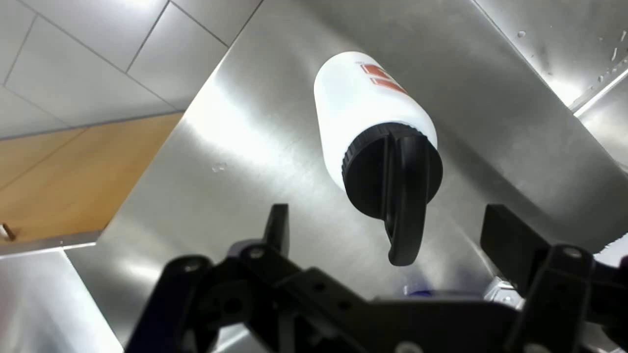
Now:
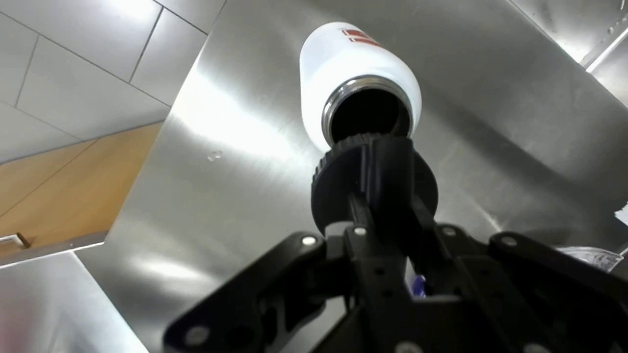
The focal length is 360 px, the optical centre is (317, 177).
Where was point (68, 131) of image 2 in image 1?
[57, 116]
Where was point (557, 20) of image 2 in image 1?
[553, 64]
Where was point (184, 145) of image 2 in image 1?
[190, 154]
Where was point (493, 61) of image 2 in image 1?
[496, 103]
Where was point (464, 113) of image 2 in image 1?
[463, 148]
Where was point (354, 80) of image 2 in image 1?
[378, 127]
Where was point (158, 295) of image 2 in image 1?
[144, 297]
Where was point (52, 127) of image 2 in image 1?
[40, 111]
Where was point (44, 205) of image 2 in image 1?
[31, 195]
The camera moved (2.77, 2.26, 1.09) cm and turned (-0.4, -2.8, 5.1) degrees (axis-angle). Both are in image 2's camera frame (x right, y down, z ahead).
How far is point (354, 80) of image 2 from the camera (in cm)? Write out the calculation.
Match in image 1: (378, 127)
Lens distortion: small
Without the rotation = (378, 127) rotated by (0.4, 2.8, -5.1) degrees = (391, 118)
Shift in y = 118 - 80 = 38 px
Pixels from centre = 118 - 177 = -59 px
Depth = (focal length * move down - pixels from centre * move ahead) / shift = (360 * 2.26 - (-59) * 1.09) / 38 = (813.6 - (-64.31)) / 38 = 877.91 / 38 = 23.1 cm
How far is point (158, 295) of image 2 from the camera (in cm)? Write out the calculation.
Match in image 1: (144, 297)
Lens distortion: small
Without the rotation = (144, 297) rotated by (0.4, 2.8, -5.1) degrees = (176, 305)
Shift in x = 176 - 158 = 18 px
Pixels from centre = 176 - 317 = -141 px
Depth = (focal length * move right - pixels from centre * move ahead) / shift = (360 * 2.77 - (-141) * 1.09) / 18 = (997.2 - (-153.69)) / 18 = 1150.89 / 18 = 63.9 cm
